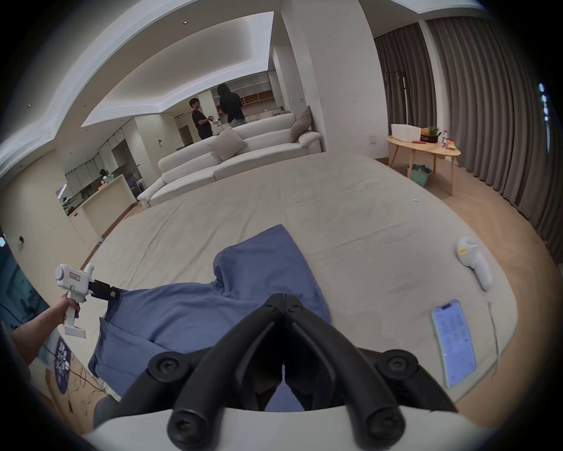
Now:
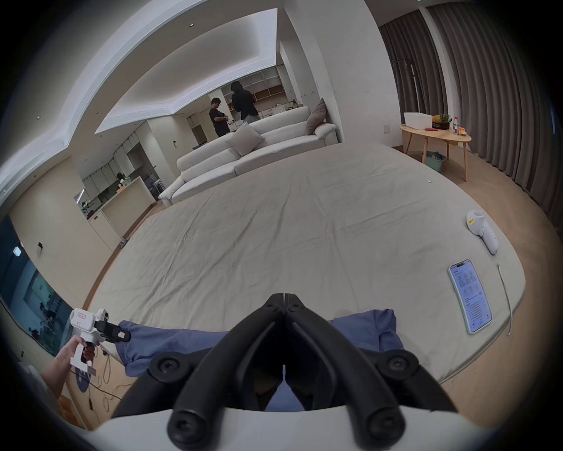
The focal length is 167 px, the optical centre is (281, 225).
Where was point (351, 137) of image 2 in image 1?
[334, 147]
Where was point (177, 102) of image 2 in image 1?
[166, 100]
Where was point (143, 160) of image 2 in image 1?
[128, 157]
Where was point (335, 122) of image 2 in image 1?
[320, 131]
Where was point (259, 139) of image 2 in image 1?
[241, 144]
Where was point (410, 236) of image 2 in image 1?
[387, 269]
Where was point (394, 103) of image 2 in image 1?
[382, 114]
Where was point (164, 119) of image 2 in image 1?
[151, 117]
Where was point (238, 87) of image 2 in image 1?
[224, 90]
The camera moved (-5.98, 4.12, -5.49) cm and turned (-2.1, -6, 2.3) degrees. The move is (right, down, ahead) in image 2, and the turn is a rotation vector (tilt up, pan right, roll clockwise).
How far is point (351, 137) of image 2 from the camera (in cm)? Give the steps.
Match in image 1: (334, 147)
Lens distortion: too large to triangulate
Estimated depth ≈ 158.6 cm
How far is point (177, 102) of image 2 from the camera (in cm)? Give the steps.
Match in image 1: (166, 100)
Lens distortion: too large to triangulate
Estimated depth ≈ 400.2 cm
